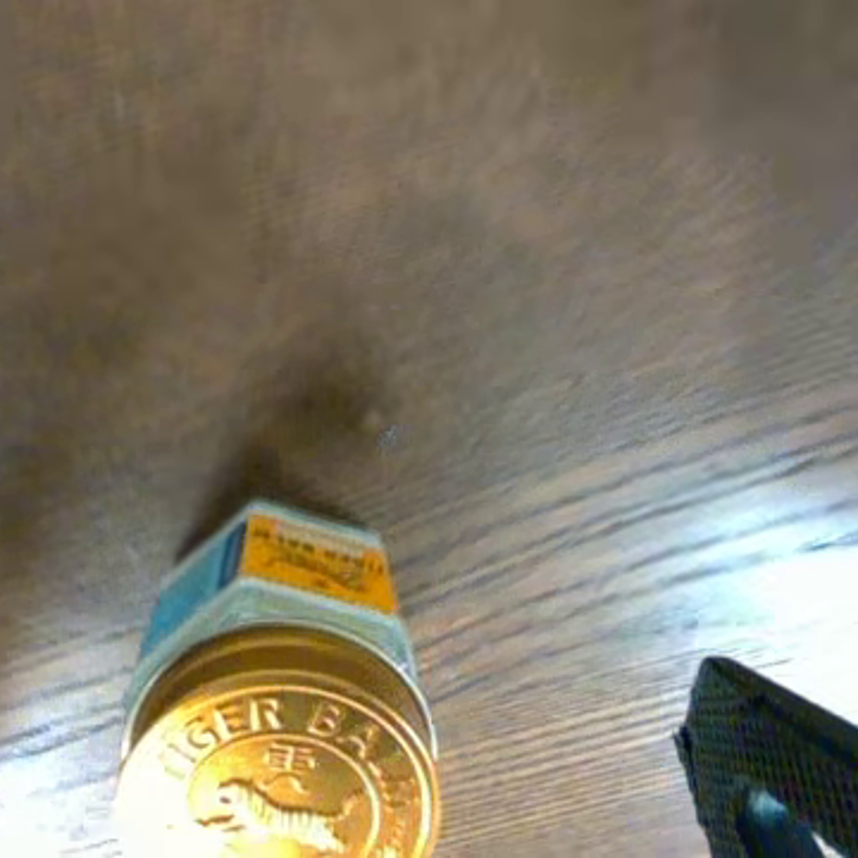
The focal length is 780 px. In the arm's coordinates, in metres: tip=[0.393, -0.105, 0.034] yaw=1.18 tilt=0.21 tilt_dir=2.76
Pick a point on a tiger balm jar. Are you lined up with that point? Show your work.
Tiger balm jar: at (277, 742)
Spot straight below the gripper: (312, 704)
Gap right in the image ≈ -0.005 m
Gap up in the image ≈ -0.002 m
Image right, in the arm's axes = (cos(yaw), sin(yaw)) = (cos(1.18), sin(1.18)) = (0.381, 0.925)
Image up, in the arm's axes = (-sin(yaw), cos(yaw)) = (-0.925, 0.381)
Move = gap right × image right + gap up × image up = -0.005 × (0.381, 0.925) + (-0.002) × (-0.925, 0.381) = (0.000, -0.005) m
Target = tip + move = (0.393, -0.105) + (0.000, -0.005) = (0.393, -0.110) m
Distance to move = √(0.000² + (-0.005)²) = 0.005 m
Lined up (within 0.02 m)? 0.005 < 0.02, so yes
